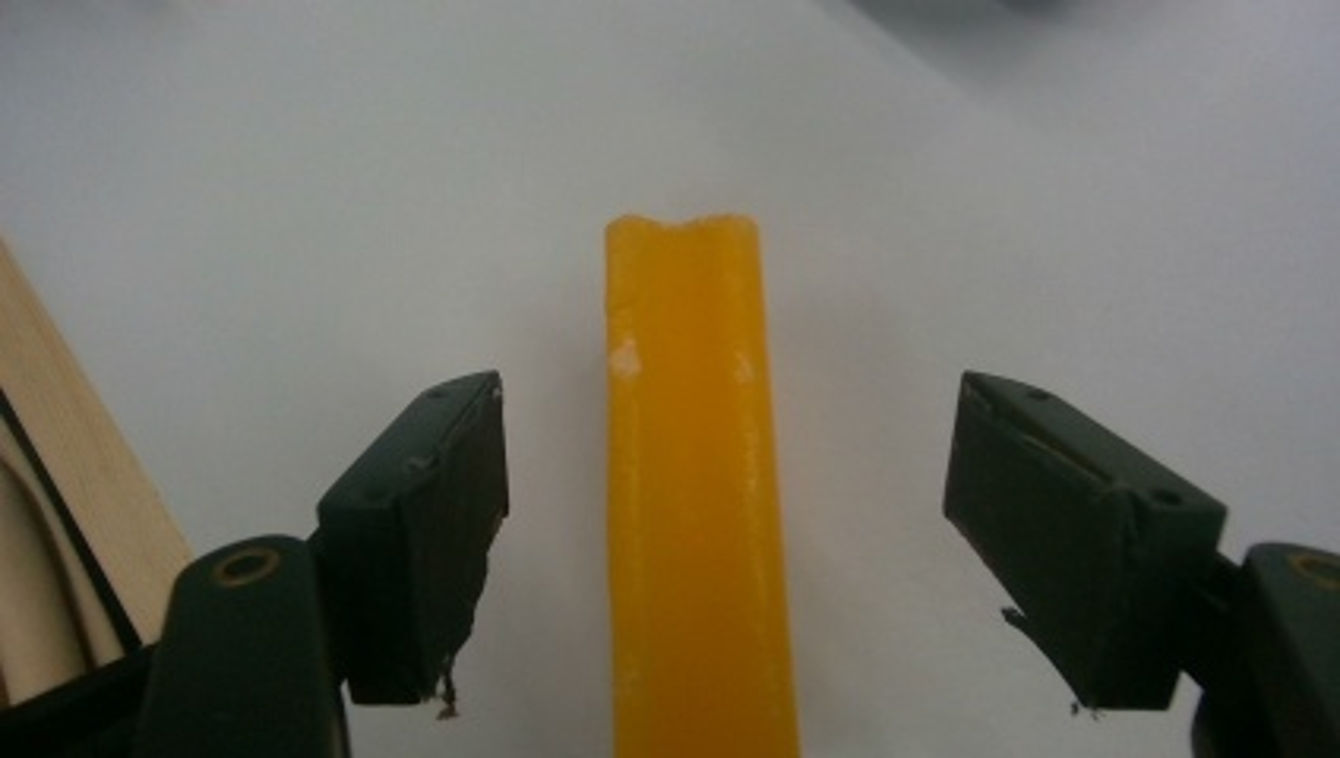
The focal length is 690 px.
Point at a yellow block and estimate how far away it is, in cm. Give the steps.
Pixel: (690, 510)
Opposite edges: (609, 489), (777, 484)
Apparent size = √((777 − 609)² + (489 − 484)²) = 168 px
Physical size ≈ 2.8 cm
Depth = focal length × physical size ÷ apparent size = 690 × 2.8 ÷ 168 = 11.5 cm
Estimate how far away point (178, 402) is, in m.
0.191
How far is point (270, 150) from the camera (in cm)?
21.1
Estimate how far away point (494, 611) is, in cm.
17.4
